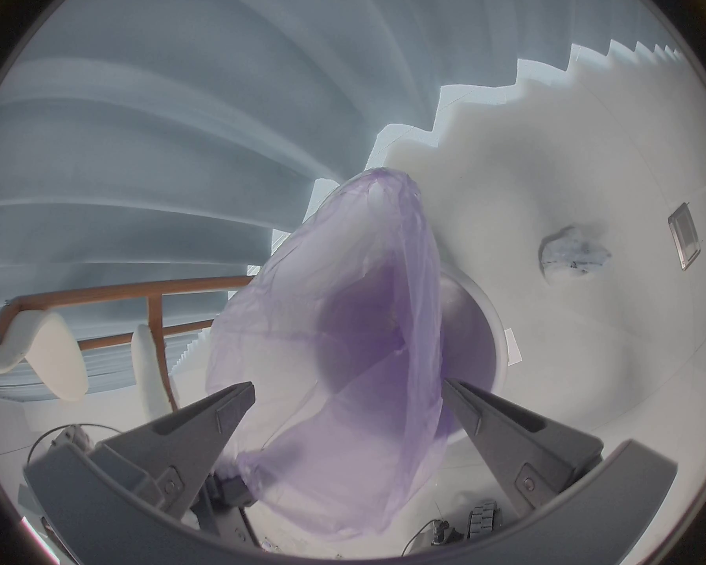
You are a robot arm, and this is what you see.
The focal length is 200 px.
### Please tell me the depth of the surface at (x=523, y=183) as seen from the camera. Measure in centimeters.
about 29.8cm

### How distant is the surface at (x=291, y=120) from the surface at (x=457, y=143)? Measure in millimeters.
about 335mm

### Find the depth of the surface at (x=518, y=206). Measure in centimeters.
about 30.9cm

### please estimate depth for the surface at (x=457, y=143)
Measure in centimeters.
about 35.8cm

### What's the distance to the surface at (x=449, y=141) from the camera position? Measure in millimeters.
about 366mm

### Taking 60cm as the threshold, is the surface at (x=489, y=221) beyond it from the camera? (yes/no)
no

